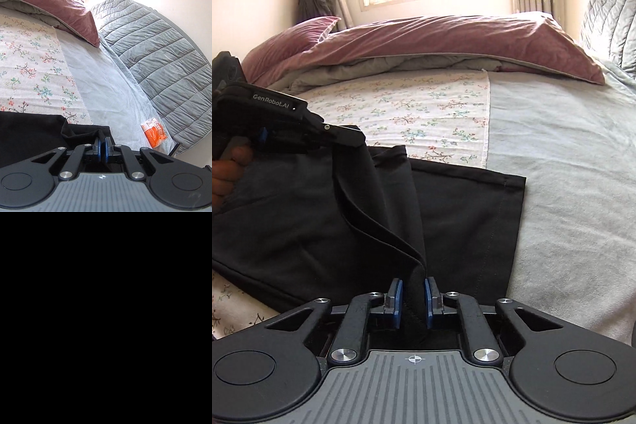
What's the camera depth reading for the pants @ <311, 209> (m)? Round it. -> 0.27m.
Give me the range from the camera to the bed @ <594, 183>. Give it in m. Round it. -> 0.26m.
Measure the straight-line distance from the bed @ <594, 183> to the pants @ <311, 209>. Give it in m. Round it. -> 0.36m.
